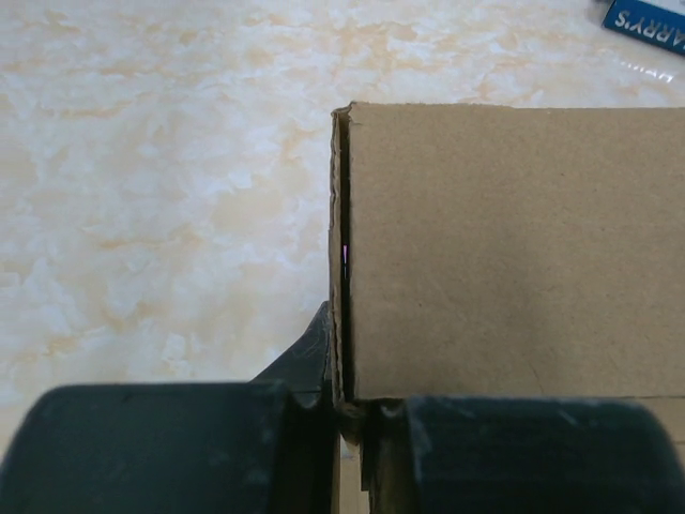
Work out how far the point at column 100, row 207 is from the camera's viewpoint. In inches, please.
about 12.0 in
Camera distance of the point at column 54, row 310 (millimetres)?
about 268 mm
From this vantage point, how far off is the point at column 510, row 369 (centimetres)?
about 6.2 cm
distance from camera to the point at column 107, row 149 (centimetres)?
about 32.8 cm
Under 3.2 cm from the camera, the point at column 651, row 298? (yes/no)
no
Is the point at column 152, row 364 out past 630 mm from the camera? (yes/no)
no
